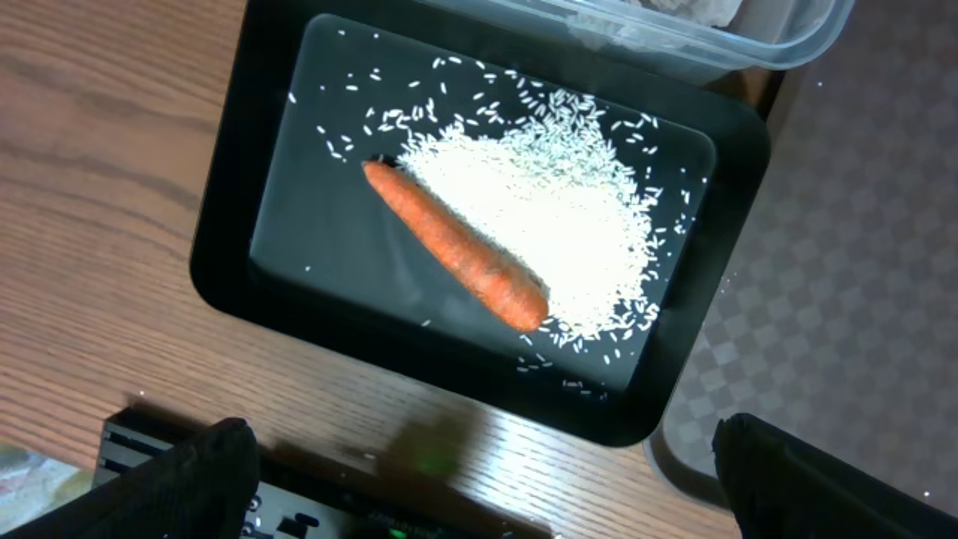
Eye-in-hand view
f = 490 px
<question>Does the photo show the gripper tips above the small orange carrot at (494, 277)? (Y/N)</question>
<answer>N</answer>
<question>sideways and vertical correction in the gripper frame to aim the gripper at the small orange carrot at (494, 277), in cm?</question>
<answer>right: 1 centimetre and down: 5 centimetres</answer>
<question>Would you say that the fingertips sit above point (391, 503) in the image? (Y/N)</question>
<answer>Y</answer>
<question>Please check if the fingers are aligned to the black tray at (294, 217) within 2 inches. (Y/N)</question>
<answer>N</answer>
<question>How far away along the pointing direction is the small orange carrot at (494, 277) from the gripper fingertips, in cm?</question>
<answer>approximately 17 centimetres</answer>
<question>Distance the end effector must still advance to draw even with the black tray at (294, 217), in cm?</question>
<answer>approximately 21 centimetres</answer>
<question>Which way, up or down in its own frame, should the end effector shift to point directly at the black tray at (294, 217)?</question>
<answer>down</answer>
